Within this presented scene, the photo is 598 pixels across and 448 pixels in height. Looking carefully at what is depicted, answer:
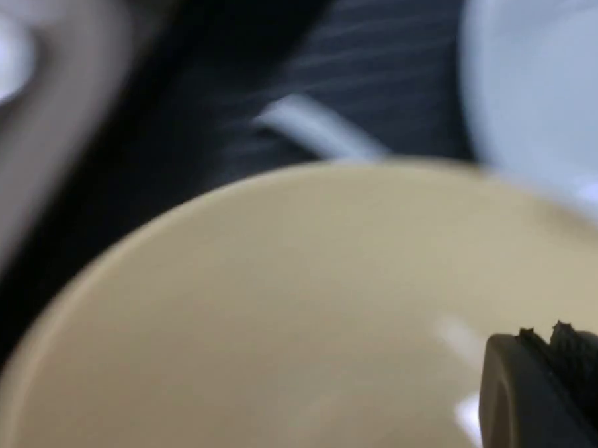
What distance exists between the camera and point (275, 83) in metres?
0.245

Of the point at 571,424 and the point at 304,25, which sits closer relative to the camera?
the point at 571,424

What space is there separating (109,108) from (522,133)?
16.5 centimetres

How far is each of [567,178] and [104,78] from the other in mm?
187

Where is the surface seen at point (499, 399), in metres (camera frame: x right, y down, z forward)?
(0.036, 0.032, 0.107)

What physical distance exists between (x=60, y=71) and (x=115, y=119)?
27mm

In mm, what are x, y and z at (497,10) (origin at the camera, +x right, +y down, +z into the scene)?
(79, -85, 238)

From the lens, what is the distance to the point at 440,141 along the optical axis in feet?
0.799

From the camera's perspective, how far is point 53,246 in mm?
242

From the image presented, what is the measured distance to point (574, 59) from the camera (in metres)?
0.240

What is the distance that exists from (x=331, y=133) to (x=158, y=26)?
8.1 cm

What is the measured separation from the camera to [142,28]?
23.8 centimetres

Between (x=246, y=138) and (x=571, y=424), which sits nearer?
(x=571, y=424)

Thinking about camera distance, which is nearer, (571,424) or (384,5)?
(571,424)

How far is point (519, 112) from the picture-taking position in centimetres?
24.2

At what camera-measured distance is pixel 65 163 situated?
23.1cm

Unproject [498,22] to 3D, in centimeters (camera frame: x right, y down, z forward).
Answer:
(8.0, -8.1, 23.9)

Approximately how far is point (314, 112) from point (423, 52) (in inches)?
2.01

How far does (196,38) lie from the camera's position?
0.807 ft

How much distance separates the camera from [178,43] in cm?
24.5

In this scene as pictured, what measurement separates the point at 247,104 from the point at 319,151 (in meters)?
0.035
